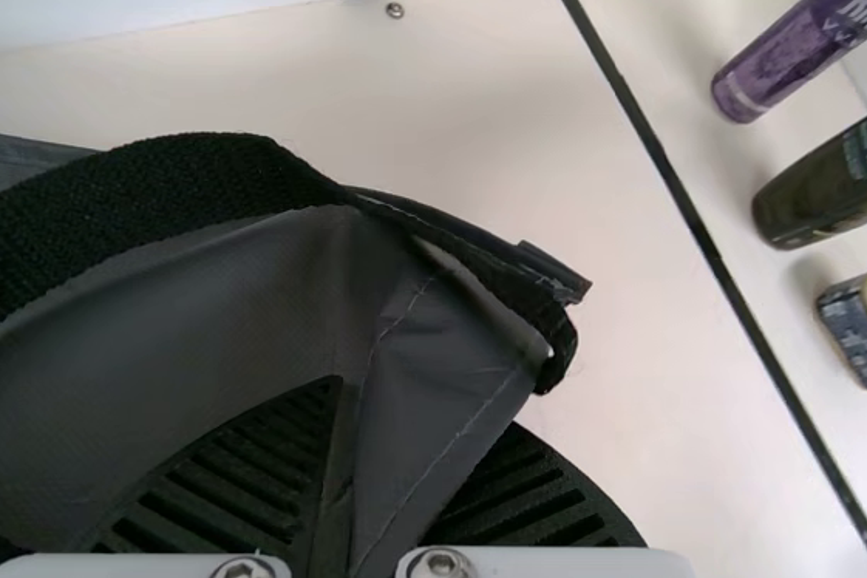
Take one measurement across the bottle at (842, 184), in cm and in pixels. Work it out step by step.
Physical span ≈ 6.8 cm
Endpoints: (825, 143), (859, 225)
Apparent span = √((859 − 825)² + (225 − 143)²) = 89 px
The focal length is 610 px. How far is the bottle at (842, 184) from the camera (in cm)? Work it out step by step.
Depth = focal length × physical span ÷ apparent span = 610 × 6.8 ÷ 89 = 46.6 cm
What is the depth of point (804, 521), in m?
0.45
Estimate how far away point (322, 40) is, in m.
0.43
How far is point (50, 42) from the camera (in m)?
0.37
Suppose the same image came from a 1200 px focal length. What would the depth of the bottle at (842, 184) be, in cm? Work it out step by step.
Depth = focal length × physical span ÷ apparent span = 1200 × 6.8 ÷ 89 = 91.7 cm
